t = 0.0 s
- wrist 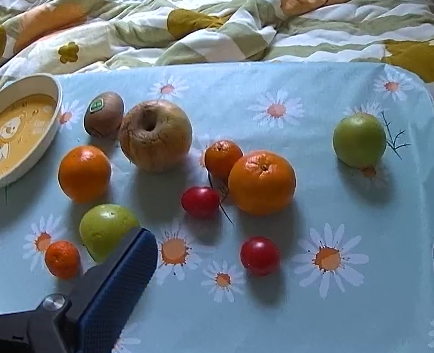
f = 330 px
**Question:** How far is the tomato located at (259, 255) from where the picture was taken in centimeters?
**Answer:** 25.2

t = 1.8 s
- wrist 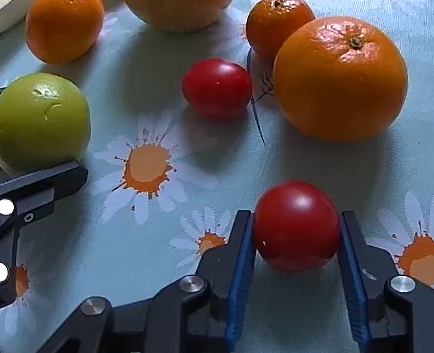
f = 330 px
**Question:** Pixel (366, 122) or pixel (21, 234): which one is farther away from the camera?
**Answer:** pixel (21, 234)

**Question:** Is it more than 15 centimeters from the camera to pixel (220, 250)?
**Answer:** No.

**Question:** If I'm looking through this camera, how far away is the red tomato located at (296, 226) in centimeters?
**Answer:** 10.4

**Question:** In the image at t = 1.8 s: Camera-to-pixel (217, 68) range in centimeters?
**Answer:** 14.5

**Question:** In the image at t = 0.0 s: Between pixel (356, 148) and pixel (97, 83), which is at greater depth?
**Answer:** pixel (97, 83)

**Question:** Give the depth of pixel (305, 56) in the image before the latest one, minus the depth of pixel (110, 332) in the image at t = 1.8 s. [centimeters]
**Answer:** 59.9

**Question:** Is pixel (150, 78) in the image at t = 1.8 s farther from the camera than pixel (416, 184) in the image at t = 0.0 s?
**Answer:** No.

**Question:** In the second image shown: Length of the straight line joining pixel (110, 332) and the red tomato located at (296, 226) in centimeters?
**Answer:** 6.6

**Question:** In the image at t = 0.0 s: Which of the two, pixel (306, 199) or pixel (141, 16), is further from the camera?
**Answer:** pixel (141, 16)

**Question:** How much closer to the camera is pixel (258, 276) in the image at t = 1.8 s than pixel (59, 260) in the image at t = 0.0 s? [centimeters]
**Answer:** 14.2

